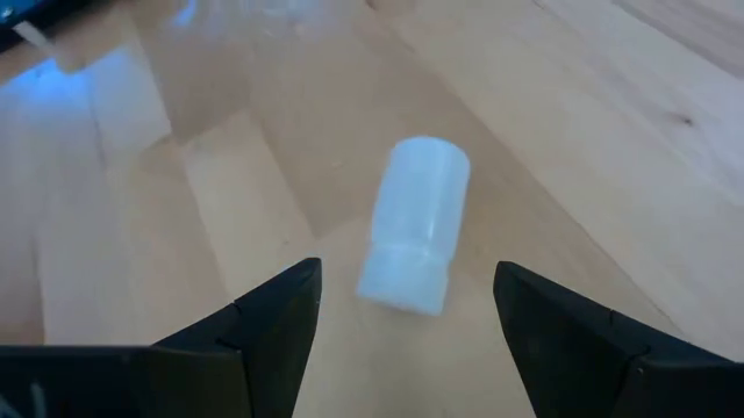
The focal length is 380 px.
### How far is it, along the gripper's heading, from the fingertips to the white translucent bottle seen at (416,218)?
1.2 in

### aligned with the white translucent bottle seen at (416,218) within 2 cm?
Yes

